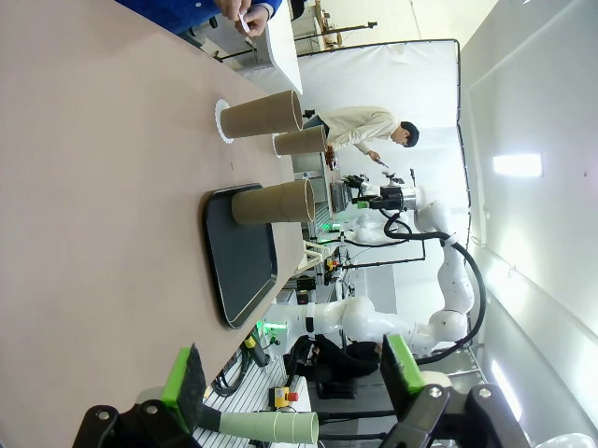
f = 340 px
Input: Estimate the true distance between the spot at <585, 233> and the spot at <527, 396>.
[a] 1.7 m
[b] 0.9 m
Output: a
Input: Find the depth of the spot at <541, 215>.
[a] 4.2 m
[b] 7.4 m
[c] 13.0 m
[d] 2.4 m
Output: d
Input: How big is the depth gap between the spot at <586, 209> and the spot at <256, 153>?
[a] 0.9 m
[b] 1.8 m
Output: a
Input: Is the spot at <585, 233> more than 0.74 m from where the picture was taken?
[a] No
[b] Yes
Output: b
Input: Who's farther from the camera here, the spot at <347, 160> or the spot at <529, 173>?
[a] the spot at <347, 160>
[b] the spot at <529, 173>
Output: a
